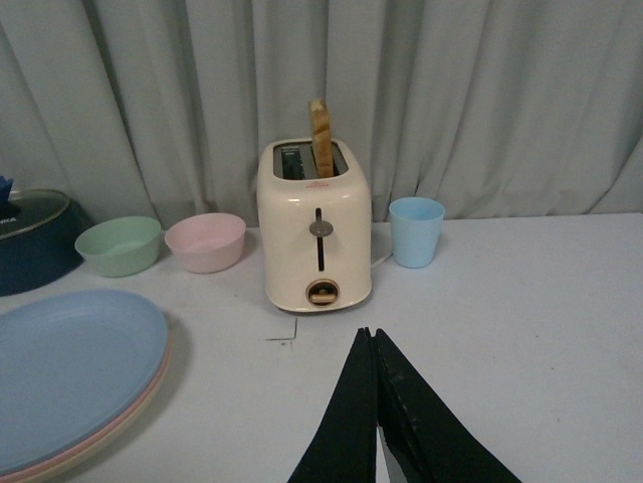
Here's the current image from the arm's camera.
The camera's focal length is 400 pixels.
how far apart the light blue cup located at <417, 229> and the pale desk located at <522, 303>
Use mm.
163 mm.
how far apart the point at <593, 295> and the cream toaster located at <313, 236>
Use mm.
385 mm.
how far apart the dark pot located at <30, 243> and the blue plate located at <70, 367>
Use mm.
211 mm.
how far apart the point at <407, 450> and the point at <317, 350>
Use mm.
384 mm.
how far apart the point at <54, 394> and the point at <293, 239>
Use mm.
285 mm.
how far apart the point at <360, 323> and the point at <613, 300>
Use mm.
333 mm.
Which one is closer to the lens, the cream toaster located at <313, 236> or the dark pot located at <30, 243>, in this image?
The cream toaster.
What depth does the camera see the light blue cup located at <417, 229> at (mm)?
540 mm.
